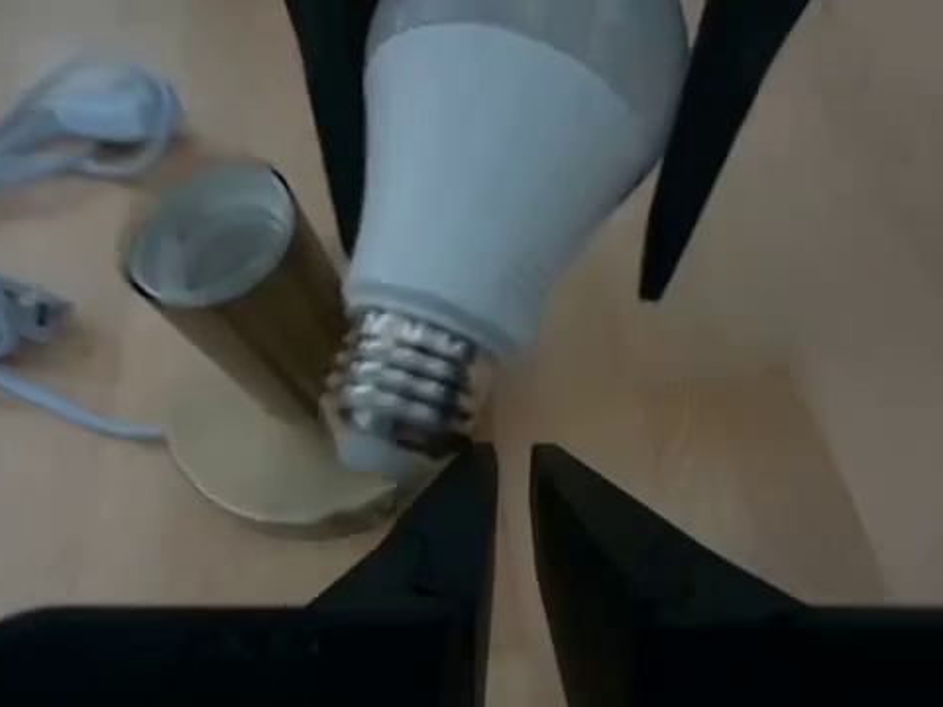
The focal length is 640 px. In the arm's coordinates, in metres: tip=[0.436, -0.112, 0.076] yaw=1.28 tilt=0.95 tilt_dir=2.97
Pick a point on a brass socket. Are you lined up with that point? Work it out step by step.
Brass socket: at (219, 256)
Spot straight below the gripper: (533, 578)
Offset right in the picture ≈ -0.063 m
Offset up in the picture ≈ 0.057 m
Picture right, in the arm's axes = (cos(yaw), sin(yaw)) = (cos(1.28), sin(1.28)) = (0.287, 0.958)
Picture up, in the arm's axes = (-sin(yaw), cos(yaw)) = (-0.958, 0.287)
Move = offset right * picture right + offset up * picture up = -0.063 * (0.287, 0.958) + 0.057 * (-0.958, 0.287) = (-0.073, -0.044) m
New position = tip + move = (0.436, -0.112) + (-0.073, -0.044) = (0.363, -0.156) m
Distance to move = sqrt((-0.073)^2 + (-0.044)^2) = 0.085 m
Lined up (within 0.02 m)? 0.085 >= 0.02, so no
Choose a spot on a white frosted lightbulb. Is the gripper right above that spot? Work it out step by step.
White frosted lightbulb: at (494, 138)
Spot straight below the gripper: (533, 578)
Offset right in the picture ≈ 0.004 m
Offset up in the picture ≈ 0.036 m
Picture right, in the arm's axes = (cos(yaw), sin(yaw)) = (cos(1.28), sin(1.28)) = (0.287, 0.958)
Picture up, in the arm's axes = (-sin(yaw), cos(yaw)) = (-0.958, 0.287)
Move = offset right * picture right + offset up * picture up = 0.004 * (0.287, 0.958) + 0.036 * (-0.958, 0.287) = (-0.033, 0.014) m
New position = tip + move = (0.436, -0.112) + (-0.033, 0.014) = (0.403, -0.098) m
Distance to move = sqrt((-0.033)^2 + 0.014^2) = 0.036 m
Lined up (within 0.02 m)? 0.036 >= 0.02, so no
